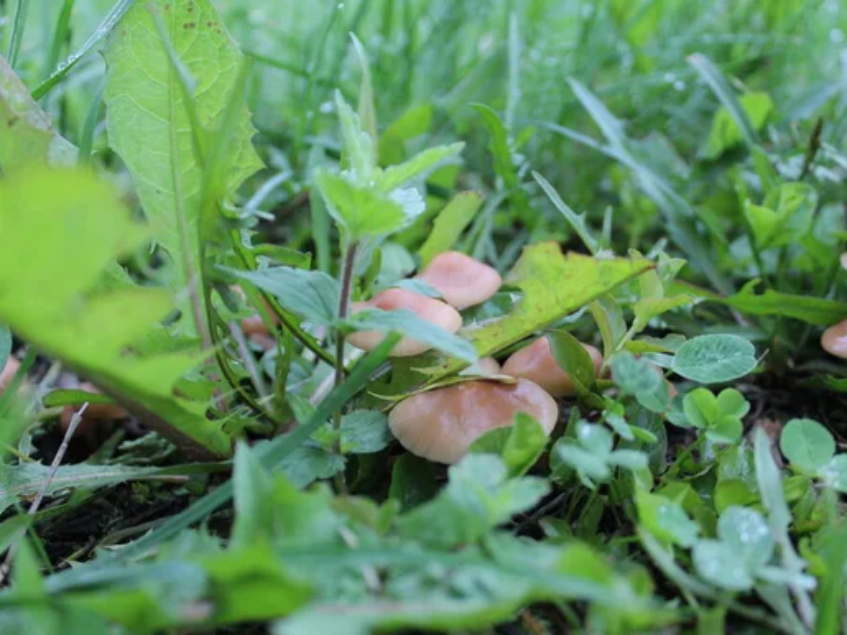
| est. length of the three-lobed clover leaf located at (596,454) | 0.02 metres |
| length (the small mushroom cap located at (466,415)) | 0.03 metres |
